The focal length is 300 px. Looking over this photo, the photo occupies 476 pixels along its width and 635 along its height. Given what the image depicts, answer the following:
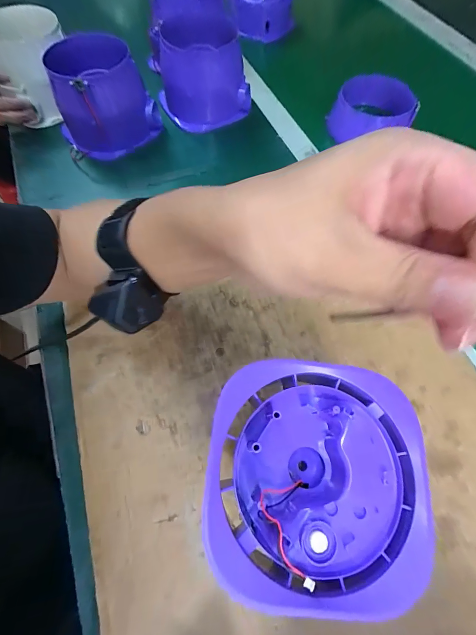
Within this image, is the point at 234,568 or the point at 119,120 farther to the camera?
the point at 119,120

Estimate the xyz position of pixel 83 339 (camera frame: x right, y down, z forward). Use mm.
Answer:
(-166, 24, 322)

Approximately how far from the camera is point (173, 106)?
21.37 inches

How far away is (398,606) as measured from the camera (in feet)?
0.543

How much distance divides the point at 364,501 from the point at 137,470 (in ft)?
0.618

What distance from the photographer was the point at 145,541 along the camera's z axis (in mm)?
246

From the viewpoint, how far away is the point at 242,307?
0.339 m

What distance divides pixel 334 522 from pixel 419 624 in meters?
0.143

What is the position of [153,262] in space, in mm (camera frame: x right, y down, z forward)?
(-56, -36, 198)

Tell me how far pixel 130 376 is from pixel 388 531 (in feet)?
0.808

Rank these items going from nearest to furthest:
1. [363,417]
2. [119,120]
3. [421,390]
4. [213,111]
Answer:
[363,417], [421,390], [119,120], [213,111]

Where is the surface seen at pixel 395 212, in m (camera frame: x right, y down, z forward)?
(0.060, -0.040, 0.114)

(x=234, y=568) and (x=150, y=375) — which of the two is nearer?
(x=234, y=568)

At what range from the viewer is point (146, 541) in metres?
0.246

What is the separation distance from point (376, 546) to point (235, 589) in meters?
0.086

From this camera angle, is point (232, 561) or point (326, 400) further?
point (326, 400)

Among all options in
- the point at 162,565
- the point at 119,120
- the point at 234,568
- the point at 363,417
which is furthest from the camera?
the point at 119,120

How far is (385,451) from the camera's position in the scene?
19.9cm

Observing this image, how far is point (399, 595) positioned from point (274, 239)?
20.7cm

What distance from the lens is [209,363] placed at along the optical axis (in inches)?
12.30

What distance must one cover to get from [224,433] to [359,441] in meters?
0.091

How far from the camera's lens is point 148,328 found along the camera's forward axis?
0.329 metres

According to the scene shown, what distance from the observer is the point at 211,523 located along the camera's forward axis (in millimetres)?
179
